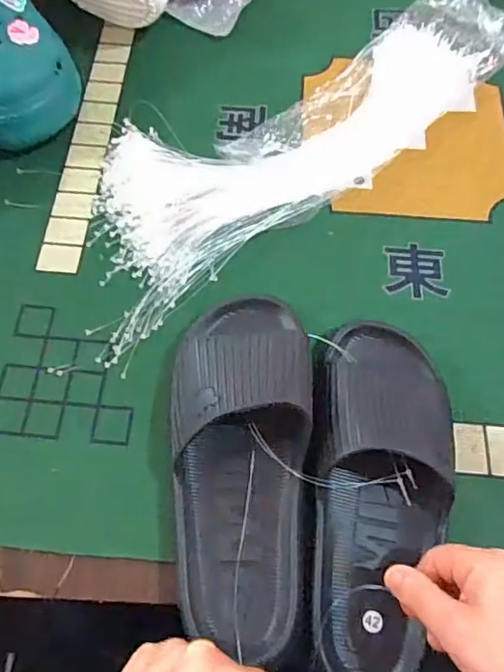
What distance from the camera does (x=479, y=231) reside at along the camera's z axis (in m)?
0.528

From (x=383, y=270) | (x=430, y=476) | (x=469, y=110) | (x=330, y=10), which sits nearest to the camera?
(x=430, y=476)

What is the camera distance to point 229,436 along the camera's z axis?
411 mm

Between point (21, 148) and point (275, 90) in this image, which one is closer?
point (21, 148)

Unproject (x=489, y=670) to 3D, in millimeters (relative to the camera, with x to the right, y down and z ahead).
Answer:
(126, 178, 300)

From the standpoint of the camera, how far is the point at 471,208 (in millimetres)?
534

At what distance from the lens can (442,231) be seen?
52.7 cm

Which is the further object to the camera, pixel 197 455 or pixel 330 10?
pixel 330 10

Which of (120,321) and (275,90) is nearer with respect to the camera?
(120,321)

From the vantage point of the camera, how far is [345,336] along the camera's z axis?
1.471ft

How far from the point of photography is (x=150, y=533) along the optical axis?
0.404 m

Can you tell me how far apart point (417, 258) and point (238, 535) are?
29.5 cm

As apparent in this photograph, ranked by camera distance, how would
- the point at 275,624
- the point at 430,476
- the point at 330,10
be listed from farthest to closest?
the point at 330,10
the point at 430,476
the point at 275,624

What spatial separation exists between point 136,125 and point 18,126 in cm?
11.4

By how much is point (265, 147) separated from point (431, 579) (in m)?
0.395

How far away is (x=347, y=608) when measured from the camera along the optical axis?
37.6 cm

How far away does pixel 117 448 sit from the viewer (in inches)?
16.88

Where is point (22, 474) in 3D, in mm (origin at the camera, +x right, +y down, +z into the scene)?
(-179, 108, 419)

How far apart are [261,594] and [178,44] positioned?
56.1 cm

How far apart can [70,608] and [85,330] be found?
0.258 metres

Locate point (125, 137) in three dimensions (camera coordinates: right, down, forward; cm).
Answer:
(-12.6, -19.8, 52.7)

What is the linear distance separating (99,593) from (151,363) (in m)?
0.174

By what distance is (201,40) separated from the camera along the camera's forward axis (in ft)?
1.996
